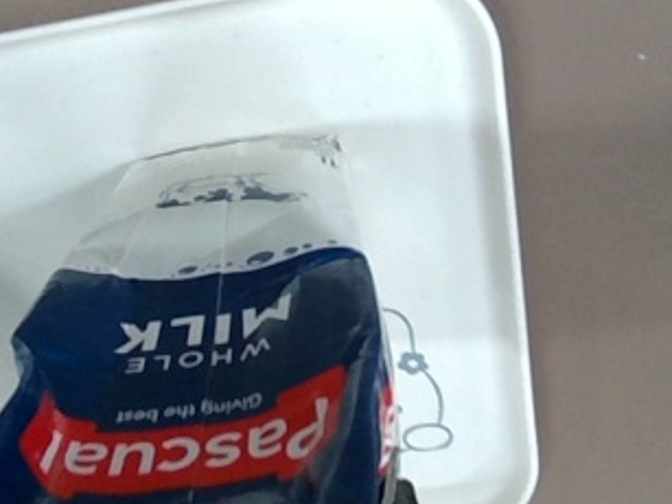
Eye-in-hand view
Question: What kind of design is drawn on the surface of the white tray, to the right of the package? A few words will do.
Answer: Thin grey curved lines with a flower

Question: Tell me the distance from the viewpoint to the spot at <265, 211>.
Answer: about 20.4 cm

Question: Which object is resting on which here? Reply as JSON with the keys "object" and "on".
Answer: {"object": "milk carton", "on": "white tray"}

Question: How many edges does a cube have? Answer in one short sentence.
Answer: A cube has twelve edges.

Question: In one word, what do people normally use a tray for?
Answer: Carrying

